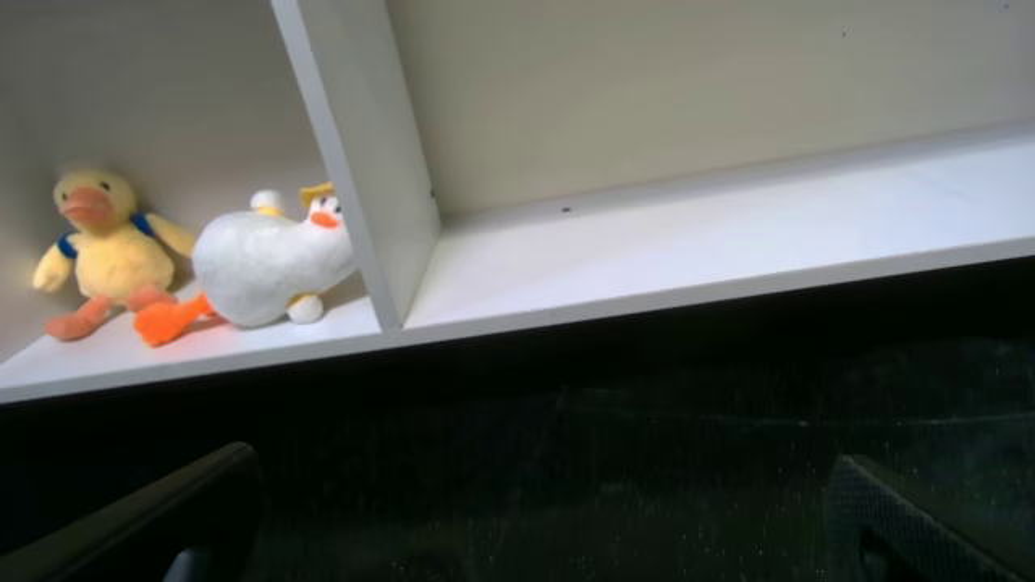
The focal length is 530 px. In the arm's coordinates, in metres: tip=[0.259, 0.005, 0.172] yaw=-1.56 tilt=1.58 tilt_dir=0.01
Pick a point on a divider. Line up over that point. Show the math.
Divider: at (358, 162)
Where the gripper would land: below the image
Gap right in the image ≈ -0.086 m
Gap up in the image ≈ 0.215 m
Image right, in the arm's axes = (cos(yaw), sin(yaw)) = (cos(-1.56), sin(-1.56)) = (0.011, -1.000)
Image up, in the arm's axes = (-sin(yaw), cos(yaw)) = (1.000, 0.011)
Move = gap right · image right + gap up · image up = -0.086 · (0.011, -1.000) + 0.215 · (1.000, 0.011) = (0.214, 0.088) m
Target = tip + move = (0.259, 0.005) + (0.214, 0.088) = (0.473, 0.093) m
Length of the move = √(0.214² + 0.088²) = 0.231 m
Lined up already (within 0.02 m)? 0.231 ≥ 0.02, so no
